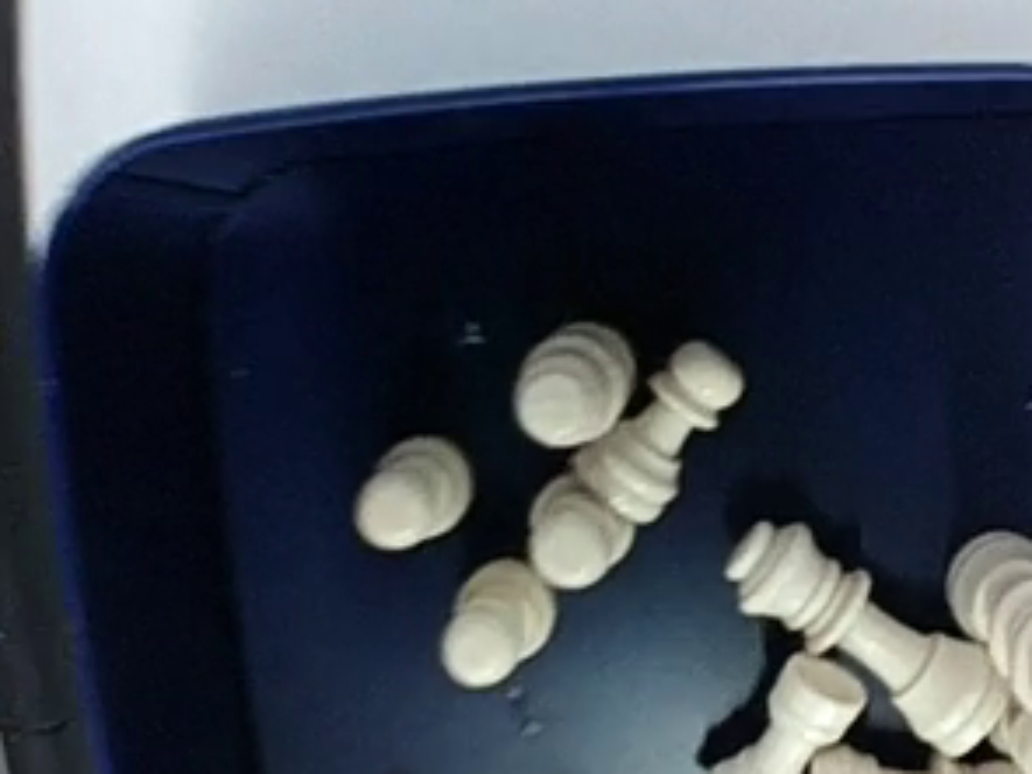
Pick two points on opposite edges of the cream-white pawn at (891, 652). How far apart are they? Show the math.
True span: about 4.9 cm
Endpoints: (739, 543), (995, 726)
Span in the image = sqrt((995 - 739)^2 + (726 - 543)^2) = 315 px
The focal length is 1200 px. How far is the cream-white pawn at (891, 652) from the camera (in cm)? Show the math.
Depth = focal length * true span / span in the image = 1200 * 4.9 / 315 = 18.7 cm
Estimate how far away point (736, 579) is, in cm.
18.4
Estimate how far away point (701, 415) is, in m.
0.178
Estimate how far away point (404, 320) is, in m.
0.191
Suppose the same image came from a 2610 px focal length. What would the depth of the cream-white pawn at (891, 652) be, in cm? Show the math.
Depth = focal length * true span / span in the image = 2610 * 4.9 / 315 = 40.6 cm
